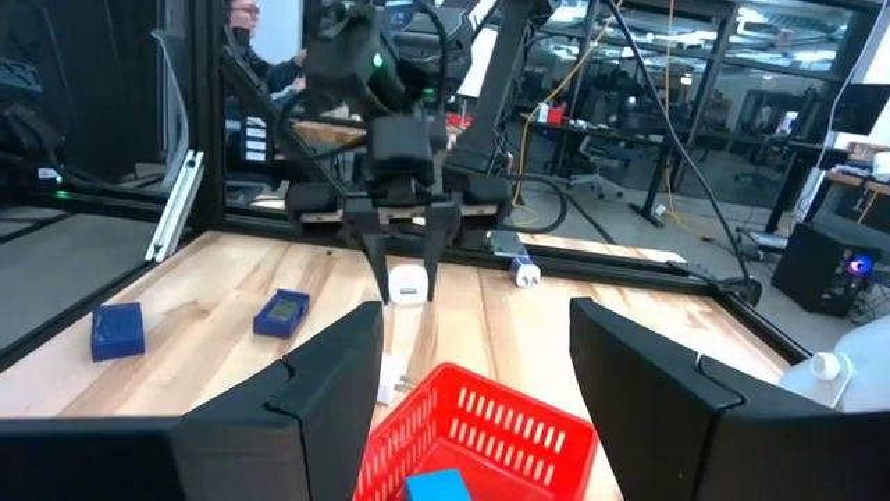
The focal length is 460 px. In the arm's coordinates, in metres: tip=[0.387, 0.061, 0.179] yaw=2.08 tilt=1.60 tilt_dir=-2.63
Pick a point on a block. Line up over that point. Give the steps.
Block: pixel (408, 290)
Spot straight below the gripper: below the image
Error right in the image ≈ -0.028 m
Error up in the image ≈ 0.215 m
Image right, in the arm's axes = (cos(yaw), sin(yaw)) = (cos(2.08), sin(2.08)) = (-0.487, 0.873)
Image up, in the arm's axes = (-sin(yaw), cos(yaw)) = (-0.873, -0.487)
Move = error right × image right + error up × image up = -0.028 × (-0.487, 0.873) + 0.215 × (-0.873, -0.487) = (-0.174, -0.129) m
New position = tip + move = (0.387, 0.061) + (-0.174, -0.129) = (0.213, -0.068) m
Length of the move = √((-0.174)² + (-0.129)²) = 0.217 m
Lined up before the move (within 0.02 m)? 0.217 ≥ 0.02, so no
